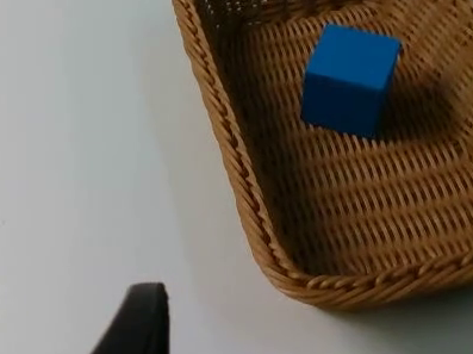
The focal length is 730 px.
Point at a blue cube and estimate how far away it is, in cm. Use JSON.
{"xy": [348, 78], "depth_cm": 46.9}
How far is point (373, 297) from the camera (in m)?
0.376
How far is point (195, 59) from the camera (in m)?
0.487
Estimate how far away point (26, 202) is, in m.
0.501
